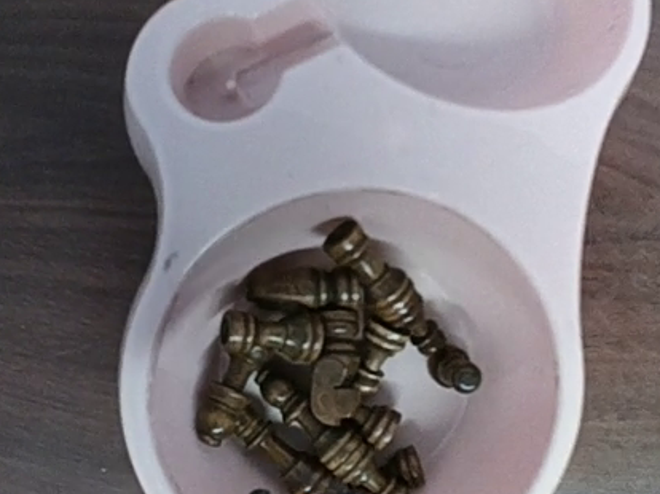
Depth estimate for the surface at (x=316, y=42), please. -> 15.5 centimeters
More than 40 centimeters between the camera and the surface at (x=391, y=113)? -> nope
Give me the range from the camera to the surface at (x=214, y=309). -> 16.8 centimeters
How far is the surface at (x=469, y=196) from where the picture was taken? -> 14.8 centimeters
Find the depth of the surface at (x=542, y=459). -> 14.7 centimeters
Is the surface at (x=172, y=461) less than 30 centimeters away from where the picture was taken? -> yep
